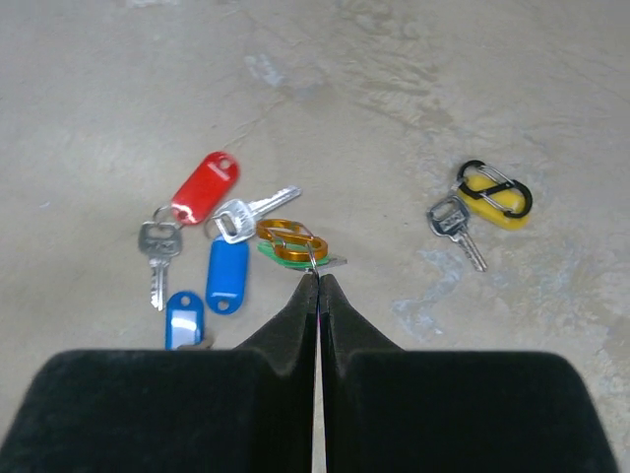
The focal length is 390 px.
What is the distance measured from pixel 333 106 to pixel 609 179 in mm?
184

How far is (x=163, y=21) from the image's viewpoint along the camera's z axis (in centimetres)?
22.0

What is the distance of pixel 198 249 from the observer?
23.3cm

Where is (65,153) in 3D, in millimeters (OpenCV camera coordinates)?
(-150, -52, 223)

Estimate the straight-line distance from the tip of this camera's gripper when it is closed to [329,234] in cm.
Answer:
9.0

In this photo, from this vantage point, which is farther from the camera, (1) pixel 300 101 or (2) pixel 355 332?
(1) pixel 300 101

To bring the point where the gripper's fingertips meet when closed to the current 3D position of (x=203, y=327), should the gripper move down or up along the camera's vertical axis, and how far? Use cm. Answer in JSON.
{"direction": "down", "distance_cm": 3.7}

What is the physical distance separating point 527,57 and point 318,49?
129mm

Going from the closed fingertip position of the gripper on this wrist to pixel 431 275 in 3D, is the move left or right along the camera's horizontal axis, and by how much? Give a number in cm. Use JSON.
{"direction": "right", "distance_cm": 7.0}

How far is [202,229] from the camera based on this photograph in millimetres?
232

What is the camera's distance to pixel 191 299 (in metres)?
0.234

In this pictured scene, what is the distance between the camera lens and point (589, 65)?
238 millimetres

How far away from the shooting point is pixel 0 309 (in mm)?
228

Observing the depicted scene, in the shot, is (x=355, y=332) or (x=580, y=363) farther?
(x=580, y=363)

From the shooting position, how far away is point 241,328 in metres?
0.239

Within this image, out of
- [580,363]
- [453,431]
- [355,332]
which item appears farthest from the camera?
[580,363]

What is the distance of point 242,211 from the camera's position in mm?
230

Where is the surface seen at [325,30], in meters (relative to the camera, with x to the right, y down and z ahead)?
(0.002, -0.125, 0.227)

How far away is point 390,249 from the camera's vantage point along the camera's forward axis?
240 mm

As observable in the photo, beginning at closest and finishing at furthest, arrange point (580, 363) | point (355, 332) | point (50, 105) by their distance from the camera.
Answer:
point (355, 332) → point (50, 105) → point (580, 363)

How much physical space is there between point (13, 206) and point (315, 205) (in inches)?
6.99

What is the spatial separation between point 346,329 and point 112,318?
19.6cm

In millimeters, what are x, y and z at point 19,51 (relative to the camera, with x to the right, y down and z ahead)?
(-171, -108, 217)

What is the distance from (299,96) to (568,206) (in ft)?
0.602

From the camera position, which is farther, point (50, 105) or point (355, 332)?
point (50, 105)

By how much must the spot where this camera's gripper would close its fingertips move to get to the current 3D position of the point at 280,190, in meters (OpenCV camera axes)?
(-0.024, -0.046, 0.083)

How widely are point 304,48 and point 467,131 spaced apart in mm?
110
